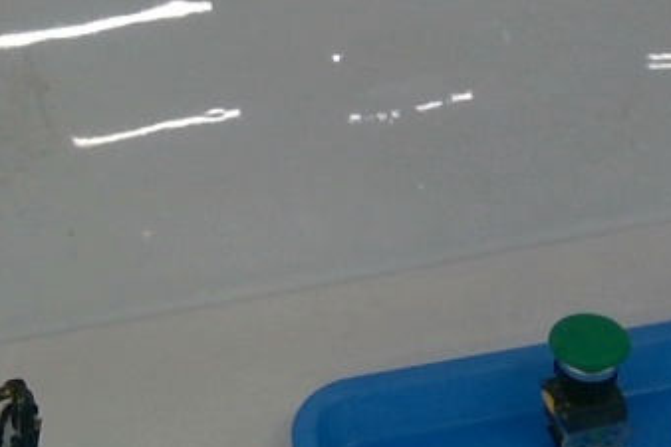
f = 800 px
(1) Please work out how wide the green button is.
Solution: 0.037 meters
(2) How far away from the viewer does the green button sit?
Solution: 0.390 meters
